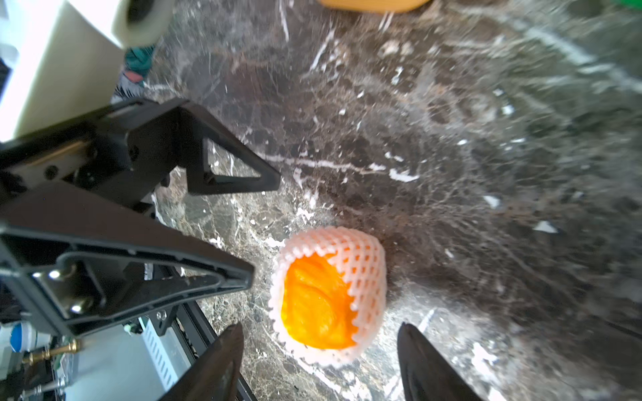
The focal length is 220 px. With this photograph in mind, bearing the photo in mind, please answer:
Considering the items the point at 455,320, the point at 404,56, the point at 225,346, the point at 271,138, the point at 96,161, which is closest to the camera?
the point at 225,346

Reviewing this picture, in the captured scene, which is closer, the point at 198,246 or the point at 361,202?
the point at 198,246

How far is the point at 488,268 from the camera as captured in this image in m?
0.140

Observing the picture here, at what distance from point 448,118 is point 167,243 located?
18.2cm

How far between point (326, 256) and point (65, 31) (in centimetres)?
13.6

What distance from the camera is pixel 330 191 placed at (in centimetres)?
20.5

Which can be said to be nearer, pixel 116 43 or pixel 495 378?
pixel 116 43

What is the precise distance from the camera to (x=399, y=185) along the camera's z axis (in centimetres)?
17.3

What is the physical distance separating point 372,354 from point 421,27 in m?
0.239

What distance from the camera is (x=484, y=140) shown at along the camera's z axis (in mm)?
147

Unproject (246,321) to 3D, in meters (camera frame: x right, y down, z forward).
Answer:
(-0.078, 0.118, 0.247)

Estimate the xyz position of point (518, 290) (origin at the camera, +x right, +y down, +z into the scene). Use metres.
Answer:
(0.118, 0.046, 0.131)

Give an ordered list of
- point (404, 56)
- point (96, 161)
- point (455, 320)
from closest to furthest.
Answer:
point (96, 161) → point (455, 320) → point (404, 56)

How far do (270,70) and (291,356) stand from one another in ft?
0.938

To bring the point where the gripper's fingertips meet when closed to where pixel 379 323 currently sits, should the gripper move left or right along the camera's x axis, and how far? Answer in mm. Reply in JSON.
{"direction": "right", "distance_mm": 37}

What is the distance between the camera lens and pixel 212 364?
7.0 centimetres

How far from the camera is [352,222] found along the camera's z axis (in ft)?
0.626

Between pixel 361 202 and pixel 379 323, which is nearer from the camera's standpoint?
pixel 379 323

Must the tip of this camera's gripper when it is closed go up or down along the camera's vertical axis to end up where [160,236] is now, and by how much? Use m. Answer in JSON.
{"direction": "up", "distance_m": 0.040}

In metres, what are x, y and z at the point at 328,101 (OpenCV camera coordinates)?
(0.010, -0.093, 0.215)

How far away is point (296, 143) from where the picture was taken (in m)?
0.231

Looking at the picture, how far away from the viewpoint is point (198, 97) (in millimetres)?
343

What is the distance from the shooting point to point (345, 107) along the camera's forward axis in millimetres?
205

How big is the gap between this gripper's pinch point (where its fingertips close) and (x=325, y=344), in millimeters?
31

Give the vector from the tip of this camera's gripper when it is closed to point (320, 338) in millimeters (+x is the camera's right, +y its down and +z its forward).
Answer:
(1, 15, 25)

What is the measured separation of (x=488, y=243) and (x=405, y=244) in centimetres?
4.9

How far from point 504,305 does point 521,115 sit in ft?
0.355
